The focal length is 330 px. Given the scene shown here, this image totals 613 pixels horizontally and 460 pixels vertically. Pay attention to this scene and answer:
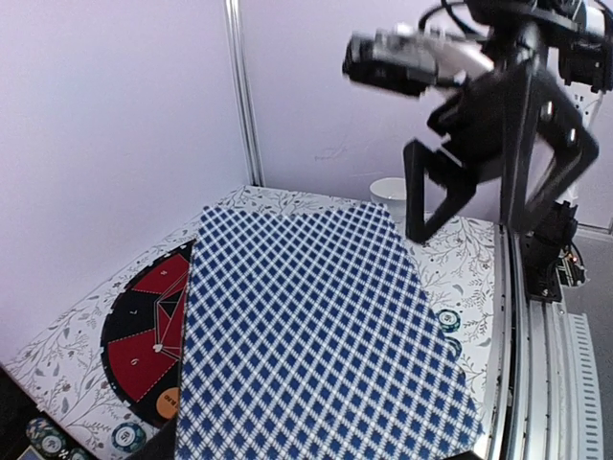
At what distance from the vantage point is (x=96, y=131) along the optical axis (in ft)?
1.738

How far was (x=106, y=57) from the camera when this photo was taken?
50.4 cm

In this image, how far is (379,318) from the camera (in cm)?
7.6

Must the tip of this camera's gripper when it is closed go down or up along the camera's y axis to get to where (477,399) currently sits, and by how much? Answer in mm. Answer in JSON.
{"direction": "down", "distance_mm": 161}

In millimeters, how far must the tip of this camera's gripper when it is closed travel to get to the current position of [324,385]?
36

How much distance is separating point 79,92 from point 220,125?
1.363ft

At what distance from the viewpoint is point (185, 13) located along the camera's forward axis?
639mm

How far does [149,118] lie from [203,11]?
1.060 ft

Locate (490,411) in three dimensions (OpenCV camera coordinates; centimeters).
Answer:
(22.6, 22.5, 30.6)

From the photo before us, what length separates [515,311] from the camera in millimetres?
439

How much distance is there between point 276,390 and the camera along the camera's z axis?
0.204 feet

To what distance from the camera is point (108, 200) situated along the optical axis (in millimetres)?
586

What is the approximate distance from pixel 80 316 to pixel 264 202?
1.724 ft

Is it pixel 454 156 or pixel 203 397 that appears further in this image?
pixel 454 156

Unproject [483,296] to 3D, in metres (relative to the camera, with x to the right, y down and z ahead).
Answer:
(0.294, 0.117, 0.472)

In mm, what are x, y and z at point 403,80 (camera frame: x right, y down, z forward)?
(63, -91, 185)

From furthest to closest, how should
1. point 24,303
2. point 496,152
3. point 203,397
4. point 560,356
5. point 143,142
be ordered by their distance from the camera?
point 143,142 → point 24,303 → point 560,356 → point 496,152 → point 203,397

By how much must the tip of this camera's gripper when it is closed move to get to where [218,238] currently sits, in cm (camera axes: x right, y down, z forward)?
(-2.7, -4.8, 0.5)

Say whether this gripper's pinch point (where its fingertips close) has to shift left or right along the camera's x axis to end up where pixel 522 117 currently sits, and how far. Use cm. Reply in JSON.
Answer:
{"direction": "right", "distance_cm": 10.0}

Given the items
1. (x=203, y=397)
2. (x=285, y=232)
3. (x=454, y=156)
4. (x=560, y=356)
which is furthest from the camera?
(x=560, y=356)

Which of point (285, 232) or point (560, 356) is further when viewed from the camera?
point (560, 356)

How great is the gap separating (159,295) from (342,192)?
1.830 ft

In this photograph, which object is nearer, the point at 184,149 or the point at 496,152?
the point at 496,152

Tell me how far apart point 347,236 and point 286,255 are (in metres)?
0.020

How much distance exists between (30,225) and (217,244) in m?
0.570

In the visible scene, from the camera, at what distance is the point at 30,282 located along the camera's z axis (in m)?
0.444

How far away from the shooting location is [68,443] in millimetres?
267
